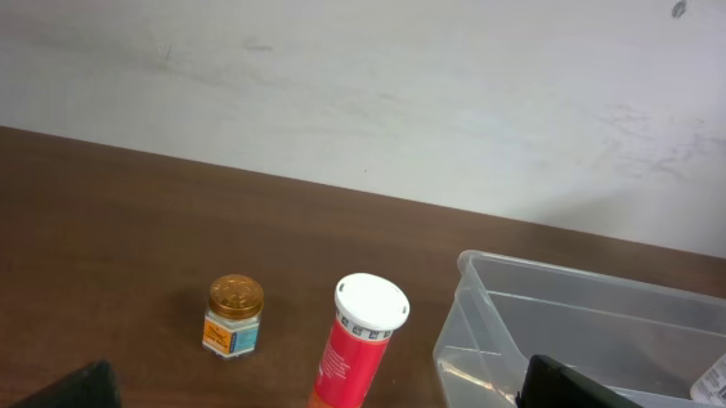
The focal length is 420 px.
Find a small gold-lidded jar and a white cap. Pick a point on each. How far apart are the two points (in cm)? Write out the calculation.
Small gold-lidded jar: at (236, 291), depth ≈ 30.0 cm
White cap: at (370, 300), depth ≈ 18.1 cm
Offset in the image plane ≈ 8.4 cm
Depth offset = 30.0 - 18.1 = 11.9 cm
Total distance = sqrt(offset in the image plane^2 + depth offset^2) = sqrt(8.4^2 + 11.9^2) = 14.6 cm
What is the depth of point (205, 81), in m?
0.555
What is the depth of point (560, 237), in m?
0.670
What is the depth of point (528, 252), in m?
0.597
